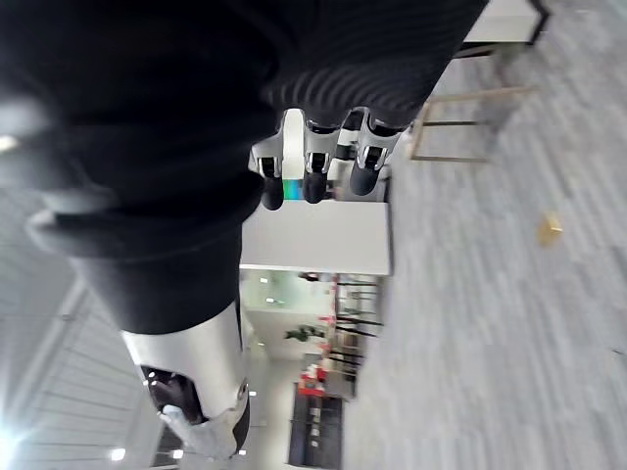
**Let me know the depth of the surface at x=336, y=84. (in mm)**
about 67 millimetres

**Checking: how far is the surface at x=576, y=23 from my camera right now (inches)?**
about 37.4 inches

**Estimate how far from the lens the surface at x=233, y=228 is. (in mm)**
about 62 millimetres

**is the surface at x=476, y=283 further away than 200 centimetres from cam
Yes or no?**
no

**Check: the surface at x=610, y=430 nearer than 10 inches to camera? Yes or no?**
no

